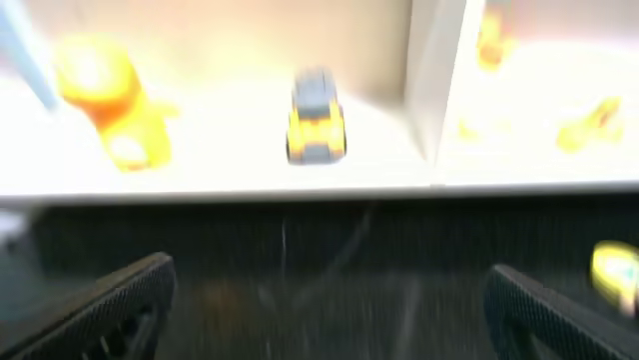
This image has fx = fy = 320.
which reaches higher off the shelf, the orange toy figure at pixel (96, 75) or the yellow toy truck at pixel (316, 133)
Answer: The orange toy figure is taller.
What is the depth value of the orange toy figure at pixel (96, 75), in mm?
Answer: 282 millimeters, roughly.
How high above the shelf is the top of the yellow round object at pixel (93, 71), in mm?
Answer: Its top is 137 millimeters up.
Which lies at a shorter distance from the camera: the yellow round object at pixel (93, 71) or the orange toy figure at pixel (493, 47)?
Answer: The yellow round object.
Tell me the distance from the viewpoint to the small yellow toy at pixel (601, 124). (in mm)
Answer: The depth is 335 millimeters.
